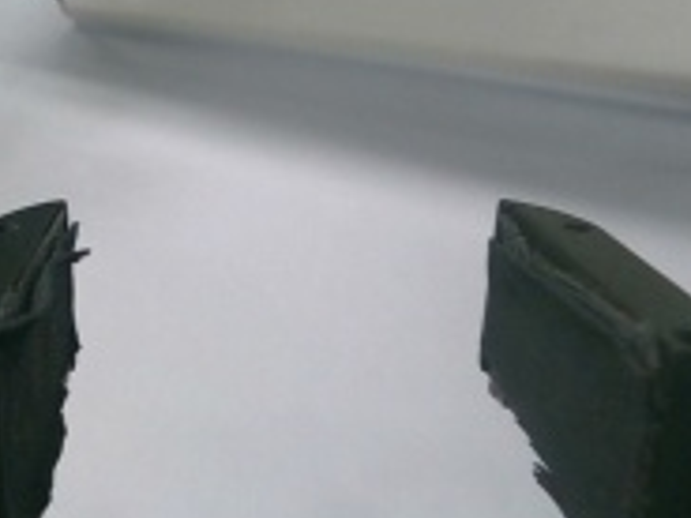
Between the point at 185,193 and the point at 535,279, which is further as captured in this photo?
the point at 185,193

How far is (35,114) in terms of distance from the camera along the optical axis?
39.9 cm

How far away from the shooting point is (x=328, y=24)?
12.54 inches

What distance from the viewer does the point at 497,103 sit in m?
0.276

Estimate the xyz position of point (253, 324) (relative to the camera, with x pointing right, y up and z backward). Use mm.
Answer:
(-31, -21, -269)

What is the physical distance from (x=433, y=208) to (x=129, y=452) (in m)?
0.125

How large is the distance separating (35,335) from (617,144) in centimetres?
20.7

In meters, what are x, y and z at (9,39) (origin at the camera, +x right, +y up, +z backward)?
(-0.200, 0.131, -0.457)

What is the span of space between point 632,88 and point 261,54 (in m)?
0.157

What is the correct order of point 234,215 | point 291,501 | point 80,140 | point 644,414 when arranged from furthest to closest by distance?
point 80,140 > point 234,215 > point 291,501 > point 644,414

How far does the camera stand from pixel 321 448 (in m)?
0.235

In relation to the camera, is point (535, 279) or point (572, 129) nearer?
point (535, 279)

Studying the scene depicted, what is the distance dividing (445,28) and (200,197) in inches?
4.30

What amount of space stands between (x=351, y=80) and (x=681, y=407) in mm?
253

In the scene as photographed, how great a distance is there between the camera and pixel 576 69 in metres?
0.258

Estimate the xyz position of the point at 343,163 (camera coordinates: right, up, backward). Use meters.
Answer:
(-0.002, 0.034, -0.291)

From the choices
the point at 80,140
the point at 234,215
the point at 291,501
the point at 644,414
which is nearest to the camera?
the point at 644,414

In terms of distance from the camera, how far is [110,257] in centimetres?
31.7

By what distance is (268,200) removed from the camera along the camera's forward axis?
0.297 metres

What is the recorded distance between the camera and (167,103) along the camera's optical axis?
35.7 centimetres

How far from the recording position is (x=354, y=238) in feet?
0.889

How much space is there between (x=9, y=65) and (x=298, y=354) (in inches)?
11.44

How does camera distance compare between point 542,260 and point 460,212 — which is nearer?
point 542,260
